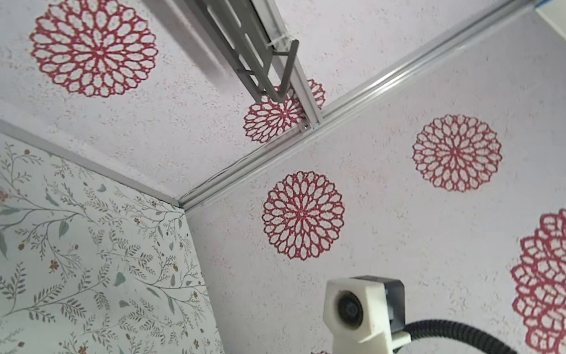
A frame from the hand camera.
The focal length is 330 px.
Operator: Can you see whether the surface at (x=410, y=53) or the surface at (x=479, y=319) is farther from the camera?
Robot: Checking the surface at (x=410, y=53) against the surface at (x=479, y=319), the farther from the camera turns out to be the surface at (x=410, y=53).
Operator: Check whether the surface at (x=87, y=153) lies at a greater depth than the surface at (x=379, y=245).
Robot: Nope.
Operator: Camera distance of the surface at (x=286, y=168)?
Robot: In camera coordinates, the surface at (x=286, y=168) has a depth of 34.5 inches.
Operator: How far does the camera sit from the surface at (x=64, y=315)?
Robot: The surface at (x=64, y=315) is at a depth of 16.4 inches.
Operator: Camera distance of the surface at (x=287, y=223)?
Robot: From where the picture was taken, the surface at (x=287, y=223) is about 32.7 inches away.
Operator: Tell me how far it is between the surface at (x=479, y=319) and the surface at (x=379, y=245).
Robot: The vector from the surface at (x=479, y=319) to the surface at (x=379, y=245) has a length of 8.7 inches.
